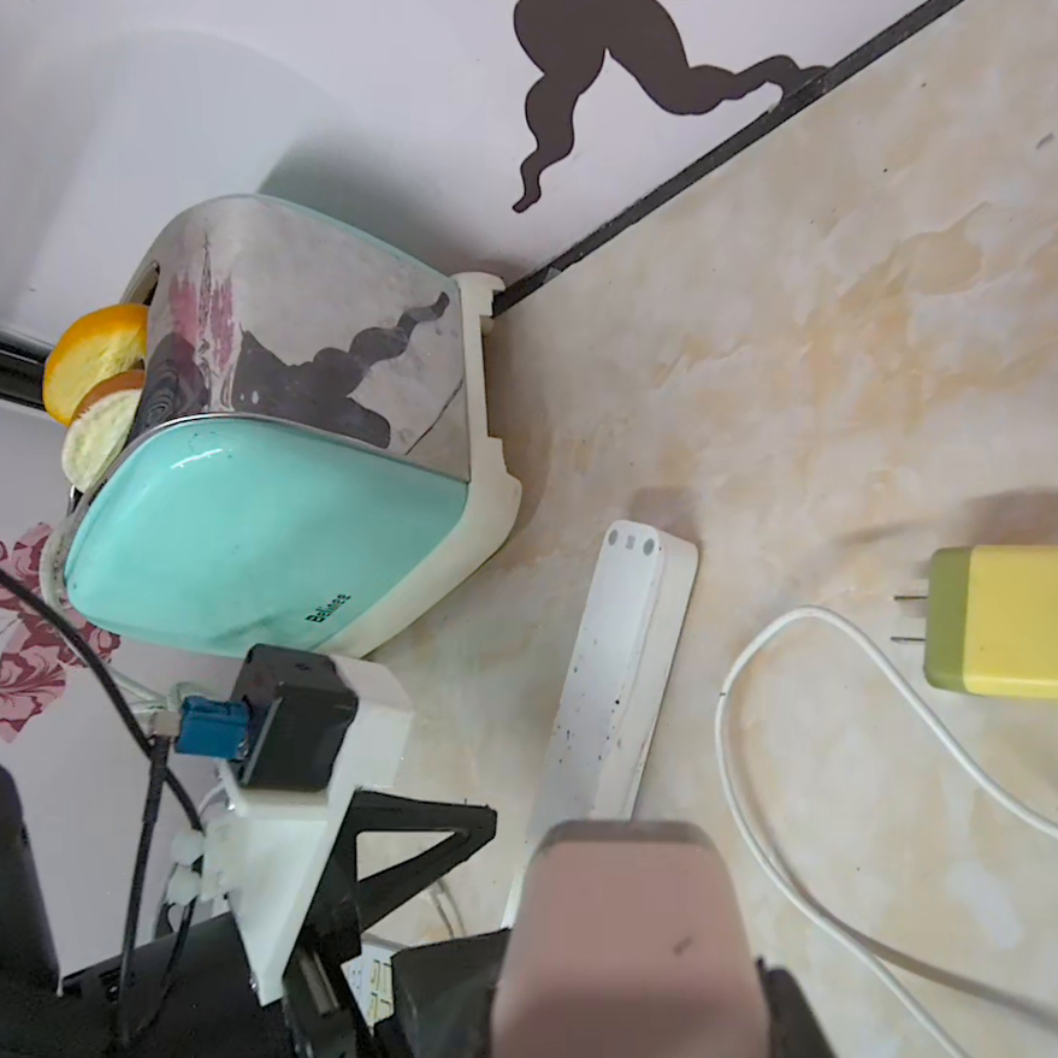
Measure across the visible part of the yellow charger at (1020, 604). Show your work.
True size ~ 4.1 cm
Endpoints: (1017, 698), (1023, 547)
Size in pixels = sqrt((1023 - 1017)**2 + (698 - 547)**2) = 151 px
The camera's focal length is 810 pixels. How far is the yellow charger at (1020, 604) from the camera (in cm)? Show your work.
Depth = focal length * true size / size in pixels = 810 * 4.1 / 151 = 22.0 cm
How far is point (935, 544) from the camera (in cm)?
28.7
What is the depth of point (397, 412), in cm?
43.4
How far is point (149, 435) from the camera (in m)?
0.378
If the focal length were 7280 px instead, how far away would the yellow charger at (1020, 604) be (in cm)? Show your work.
Depth = focal length * true size / size in pixels = 7280 * 4.1 / 151 = 197.7 cm
